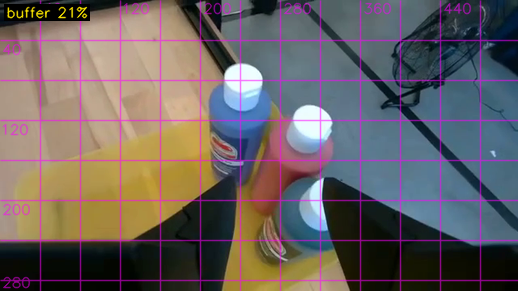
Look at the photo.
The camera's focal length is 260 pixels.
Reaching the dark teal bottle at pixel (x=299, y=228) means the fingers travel 0.015 m to the right, 0.051 m down and 0.039 m forward.
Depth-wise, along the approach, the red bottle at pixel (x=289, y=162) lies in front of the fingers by 0.076 m.
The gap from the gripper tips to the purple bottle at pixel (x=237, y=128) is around 0.099 m.
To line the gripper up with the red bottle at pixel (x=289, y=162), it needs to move 0.012 m to the right.
